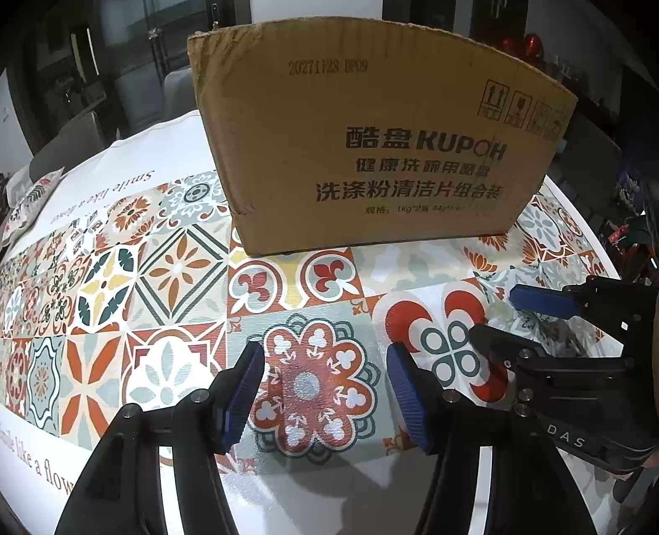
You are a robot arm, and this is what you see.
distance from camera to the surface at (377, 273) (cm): 17.8
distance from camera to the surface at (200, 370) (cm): 13.6
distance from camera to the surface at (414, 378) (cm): 9.0
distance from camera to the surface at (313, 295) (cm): 16.8
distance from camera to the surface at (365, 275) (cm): 17.7
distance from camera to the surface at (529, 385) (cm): 8.0
